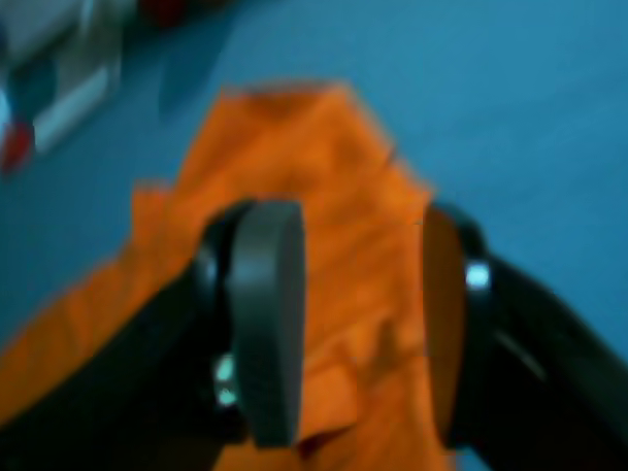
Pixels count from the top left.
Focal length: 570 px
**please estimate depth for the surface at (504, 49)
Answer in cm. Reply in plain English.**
Relative to the camera, the surface at (504, 49) sits at a depth of 25.5 cm.

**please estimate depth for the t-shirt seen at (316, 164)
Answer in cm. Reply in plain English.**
Relative to the camera, the t-shirt seen at (316, 164) sits at a depth of 30.5 cm.

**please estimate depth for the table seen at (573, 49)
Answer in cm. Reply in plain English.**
Relative to the camera, the table seen at (573, 49) sits at a depth of 23.3 cm.

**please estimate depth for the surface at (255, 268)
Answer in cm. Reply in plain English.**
Relative to the camera, the surface at (255, 268) sits at a depth of 8.7 cm.

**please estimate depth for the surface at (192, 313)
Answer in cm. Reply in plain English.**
Relative to the camera, the surface at (192, 313) sits at a depth of 8.4 cm.

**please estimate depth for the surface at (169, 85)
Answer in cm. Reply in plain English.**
Relative to the camera, the surface at (169, 85) sits at a depth of 43.2 cm.

